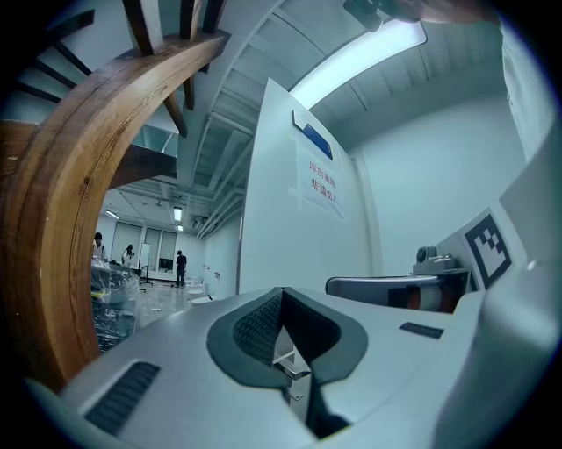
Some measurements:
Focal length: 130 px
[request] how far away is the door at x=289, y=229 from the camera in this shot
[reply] 12.3 inches
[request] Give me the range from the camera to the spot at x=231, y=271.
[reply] 109.7 inches
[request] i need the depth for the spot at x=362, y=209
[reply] 32.1 inches
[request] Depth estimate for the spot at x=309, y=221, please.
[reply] 14.7 inches
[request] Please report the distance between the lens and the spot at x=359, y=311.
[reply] 2.4 inches
